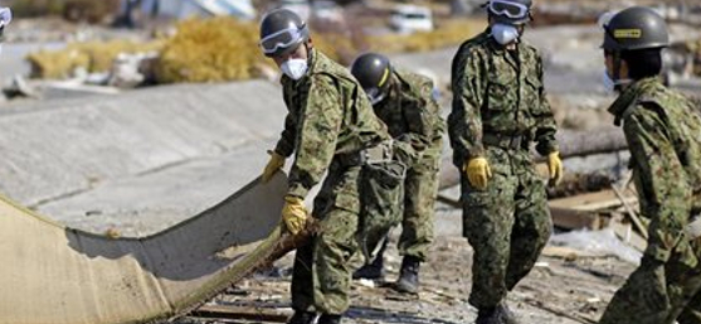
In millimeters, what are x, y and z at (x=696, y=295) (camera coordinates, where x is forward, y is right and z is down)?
(11371, 1433, 553)

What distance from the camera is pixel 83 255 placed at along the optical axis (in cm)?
1476

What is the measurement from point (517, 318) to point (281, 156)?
111 inches

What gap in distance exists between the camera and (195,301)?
46.0 feet

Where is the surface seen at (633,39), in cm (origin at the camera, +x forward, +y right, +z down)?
(1127, 116, -50)

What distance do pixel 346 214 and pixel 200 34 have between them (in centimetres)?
3197

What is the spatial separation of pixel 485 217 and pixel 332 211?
1.47 m

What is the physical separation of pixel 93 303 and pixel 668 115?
4370mm

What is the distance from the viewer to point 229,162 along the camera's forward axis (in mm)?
32924

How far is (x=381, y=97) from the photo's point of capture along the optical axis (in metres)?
17.7

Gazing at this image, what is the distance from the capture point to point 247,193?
48.3ft

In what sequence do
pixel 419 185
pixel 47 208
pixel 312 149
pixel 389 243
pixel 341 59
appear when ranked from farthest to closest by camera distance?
pixel 341 59
pixel 47 208
pixel 389 243
pixel 419 185
pixel 312 149

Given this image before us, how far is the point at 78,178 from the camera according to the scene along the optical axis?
29260mm

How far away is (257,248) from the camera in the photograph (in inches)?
555

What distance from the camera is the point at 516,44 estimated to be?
51.9ft

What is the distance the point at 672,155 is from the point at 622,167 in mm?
17604

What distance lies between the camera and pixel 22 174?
27408mm

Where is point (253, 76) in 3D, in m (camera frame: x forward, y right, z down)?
(45.45, -1.61, -1.42)

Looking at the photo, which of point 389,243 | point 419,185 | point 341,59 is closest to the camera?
point 419,185

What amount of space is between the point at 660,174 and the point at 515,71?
4981 millimetres

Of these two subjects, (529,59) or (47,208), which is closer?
(529,59)

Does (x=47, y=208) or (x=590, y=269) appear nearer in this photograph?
(x=590, y=269)

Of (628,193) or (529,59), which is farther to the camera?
(628,193)
